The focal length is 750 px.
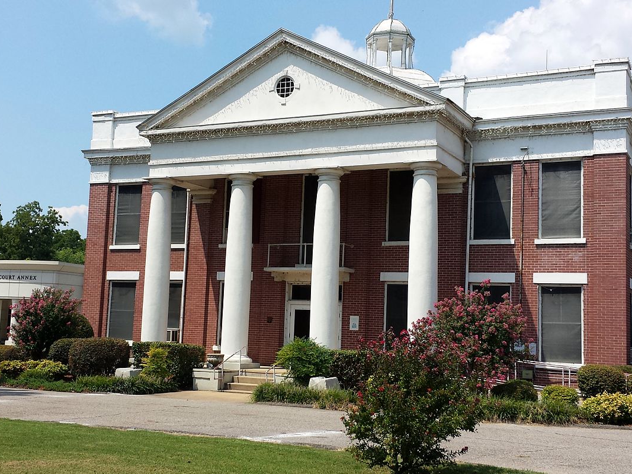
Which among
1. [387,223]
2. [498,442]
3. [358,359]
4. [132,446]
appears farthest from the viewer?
[387,223]

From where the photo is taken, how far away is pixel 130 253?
30.2m

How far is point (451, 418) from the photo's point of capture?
9.84 m

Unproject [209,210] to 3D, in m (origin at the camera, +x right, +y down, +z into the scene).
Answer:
(-4.12, -1.04, 28.93)

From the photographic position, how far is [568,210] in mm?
23340

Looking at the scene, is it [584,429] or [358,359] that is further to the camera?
[358,359]

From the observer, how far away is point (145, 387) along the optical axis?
875 inches

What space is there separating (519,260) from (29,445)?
54.0ft

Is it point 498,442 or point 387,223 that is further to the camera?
point 387,223

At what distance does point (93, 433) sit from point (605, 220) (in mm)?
16065

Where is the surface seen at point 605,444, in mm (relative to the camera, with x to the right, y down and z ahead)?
(5547, 3976, 14196)

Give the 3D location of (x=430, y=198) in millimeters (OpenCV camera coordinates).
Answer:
(3459, -1168, 22408)

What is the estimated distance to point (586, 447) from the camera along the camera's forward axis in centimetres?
1366

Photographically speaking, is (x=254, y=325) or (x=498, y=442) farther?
(x=254, y=325)

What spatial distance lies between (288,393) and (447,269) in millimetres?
7210

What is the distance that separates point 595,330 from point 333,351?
25.8 ft

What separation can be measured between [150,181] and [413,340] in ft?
58.1

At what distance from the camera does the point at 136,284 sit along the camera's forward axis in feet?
98.5

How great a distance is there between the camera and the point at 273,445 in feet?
41.7

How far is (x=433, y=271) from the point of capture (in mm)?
22064

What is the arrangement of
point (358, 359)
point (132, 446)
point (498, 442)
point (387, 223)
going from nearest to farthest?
1. point (132, 446)
2. point (498, 442)
3. point (358, 359)
4. point (387, 223)

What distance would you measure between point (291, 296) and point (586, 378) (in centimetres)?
1159

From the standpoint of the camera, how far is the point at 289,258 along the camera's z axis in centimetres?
2734
